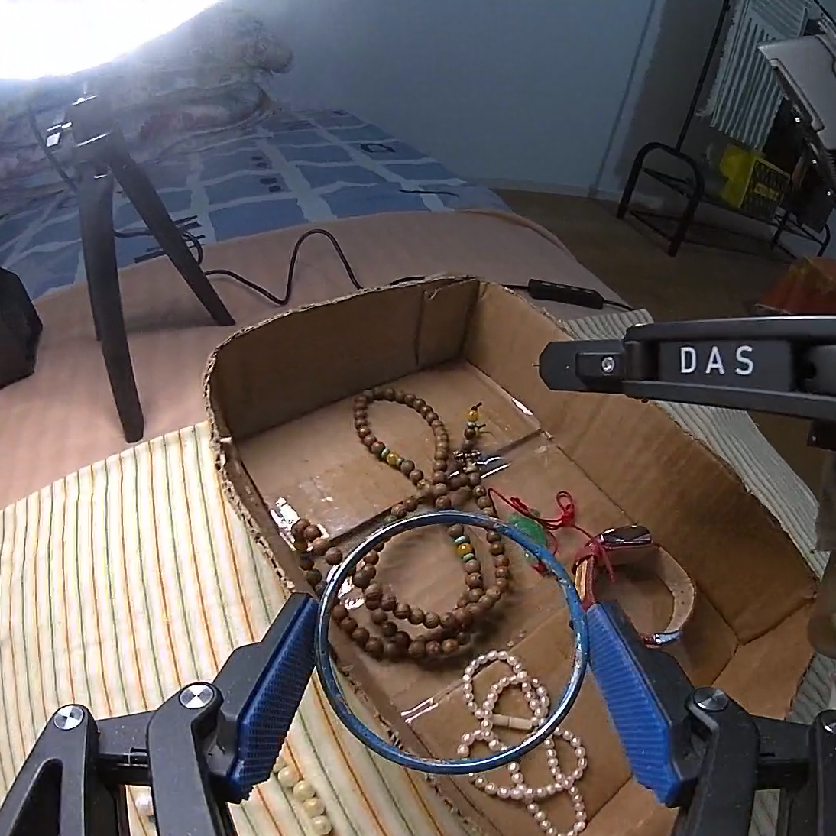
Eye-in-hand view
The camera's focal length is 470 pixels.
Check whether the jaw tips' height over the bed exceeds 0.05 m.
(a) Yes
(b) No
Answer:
a
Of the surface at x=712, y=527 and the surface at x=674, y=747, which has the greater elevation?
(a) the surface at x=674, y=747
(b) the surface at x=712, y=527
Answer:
a
